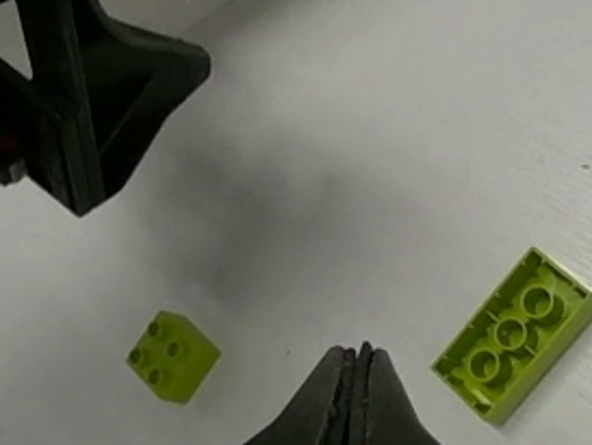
Operator: Is the spot at (235, 140) out past 95 centimetres from the camera? Answer yes or no.
Robot: No.
Operator: How far back from the lens is the spot at (391, 313)?
Robot: I'd estimate 37.5 centimetres.
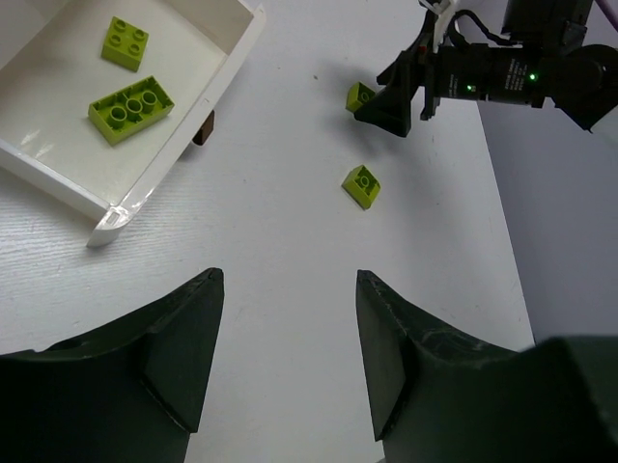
Operator: Is the spot at (164, 300) out past 14 centimetres from the camera? Answer yes or no.
Robot: No.
Operator: How far back from the lens is the spot at (454, 335)?
Robot: I'd estimate 8.3 centimetres.
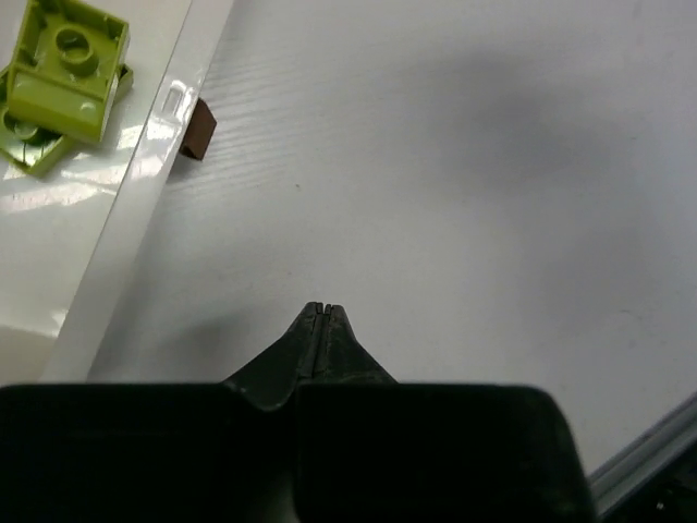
Operator: Is the spot at (166, 220) out past 10 centimetres from the camera? Answer yes or no.
Robot: Yes.
Operator: How far back from the lens is the spot at (214, 224)?
Robot: I'd estimate 24.1 centimetres.
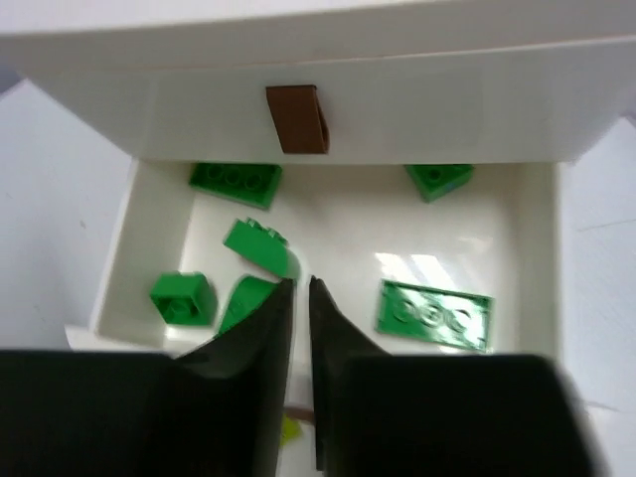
Operator: Is the spot at (247, 275) out past 40 centimetres from the camera? Answer yes or no.
Robot: No.
Operator: How far back from the lens is the spot at (601, 152)?
Robot: I'd estimate 33.1 centimetres.
